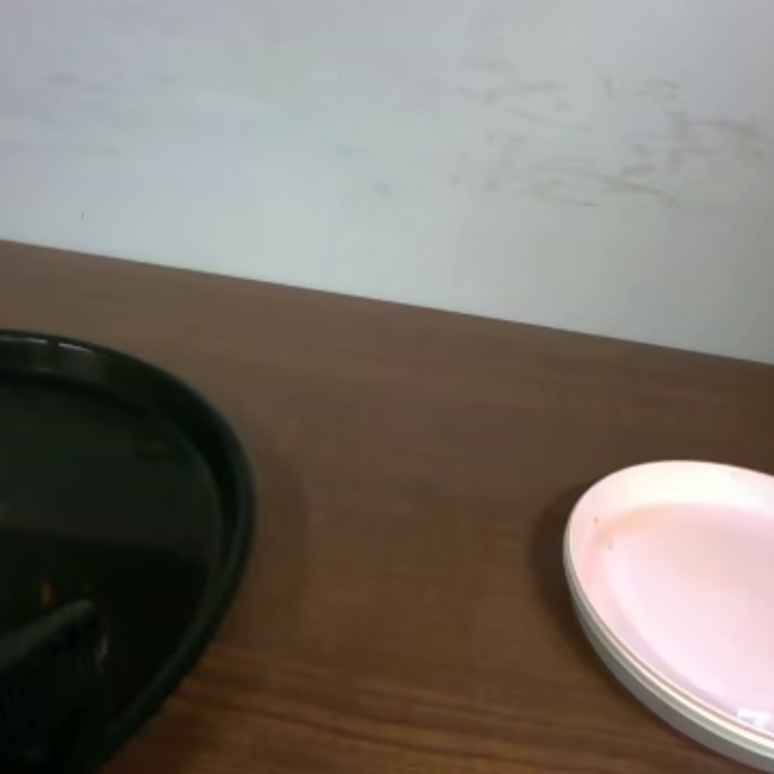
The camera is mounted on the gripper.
Query: Exercise: find the lateral displacement from the fingertips to the round white shallow plate @ (712, 549).
Result: right by 15 cm
Query: What's the remaining forward stroke to the round white shallow plate @ (712, 549)?
Result: 24 cm
